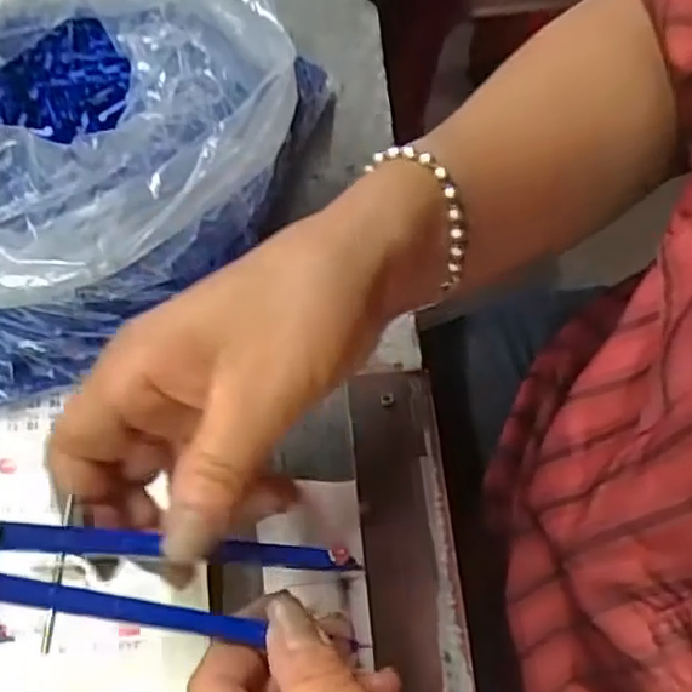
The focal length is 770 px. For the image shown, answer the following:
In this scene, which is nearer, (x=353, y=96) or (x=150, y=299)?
(x=150, y=299)

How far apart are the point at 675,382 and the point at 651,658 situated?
0.320 feet

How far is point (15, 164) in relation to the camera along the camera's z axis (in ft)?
0.898

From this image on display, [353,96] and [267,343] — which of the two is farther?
[353,96]

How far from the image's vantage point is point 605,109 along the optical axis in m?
0.324

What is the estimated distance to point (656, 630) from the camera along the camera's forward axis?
0.874ft

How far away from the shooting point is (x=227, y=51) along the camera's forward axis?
358mm

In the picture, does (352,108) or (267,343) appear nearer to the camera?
(267,343)

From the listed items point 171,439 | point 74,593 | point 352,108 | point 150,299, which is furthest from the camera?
point 352,108

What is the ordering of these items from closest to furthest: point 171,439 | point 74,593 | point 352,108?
point 74,593 → point 171,439 → point 352,108

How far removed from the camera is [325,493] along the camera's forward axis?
31.7 centimetres

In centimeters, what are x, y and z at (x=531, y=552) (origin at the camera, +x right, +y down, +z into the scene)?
(8.6, 9.7, 35.7)

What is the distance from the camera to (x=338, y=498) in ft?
1.042

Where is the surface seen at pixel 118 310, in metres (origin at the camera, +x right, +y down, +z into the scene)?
(-0.092, -0.013, 0.310)

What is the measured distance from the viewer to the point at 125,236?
29.1cm

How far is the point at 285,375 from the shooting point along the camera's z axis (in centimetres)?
22.8

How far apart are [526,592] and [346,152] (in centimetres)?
23.6

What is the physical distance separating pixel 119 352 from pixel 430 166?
4.83 inches

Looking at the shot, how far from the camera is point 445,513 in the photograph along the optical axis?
0.316 meters

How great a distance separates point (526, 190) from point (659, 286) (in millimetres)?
66

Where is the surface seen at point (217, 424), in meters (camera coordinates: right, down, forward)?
(-0.038, 0.024, 0.223)

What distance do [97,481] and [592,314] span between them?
11.80 inches

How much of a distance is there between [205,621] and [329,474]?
4.35 inches
